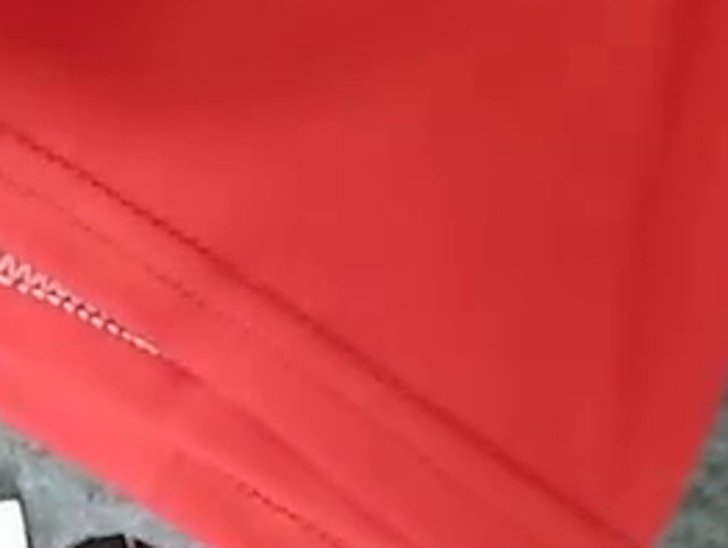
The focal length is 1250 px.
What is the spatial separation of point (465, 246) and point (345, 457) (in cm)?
3.3

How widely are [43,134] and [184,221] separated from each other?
0.022 m

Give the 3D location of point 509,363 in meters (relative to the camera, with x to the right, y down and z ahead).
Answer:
(0.020, 0.012, 0.178)

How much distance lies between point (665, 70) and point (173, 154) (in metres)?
0.066

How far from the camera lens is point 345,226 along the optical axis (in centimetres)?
17.3

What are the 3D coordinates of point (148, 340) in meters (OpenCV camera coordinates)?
(-0.030, 0.009, 0.174)

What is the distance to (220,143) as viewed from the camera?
16.9cm

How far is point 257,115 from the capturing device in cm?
16.9

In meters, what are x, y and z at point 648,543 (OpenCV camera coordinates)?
(0.041, 0.039, 0.185)

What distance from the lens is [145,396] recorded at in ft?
0.586

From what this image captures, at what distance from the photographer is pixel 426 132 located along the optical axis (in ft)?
0.565

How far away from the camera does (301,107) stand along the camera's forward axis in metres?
0.170

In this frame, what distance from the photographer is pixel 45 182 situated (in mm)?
166

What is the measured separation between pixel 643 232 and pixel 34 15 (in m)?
0.087

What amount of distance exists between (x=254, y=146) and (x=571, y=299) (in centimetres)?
4.9

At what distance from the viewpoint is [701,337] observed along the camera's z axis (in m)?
0.184

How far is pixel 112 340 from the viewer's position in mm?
176

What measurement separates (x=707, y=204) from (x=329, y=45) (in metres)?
0.056
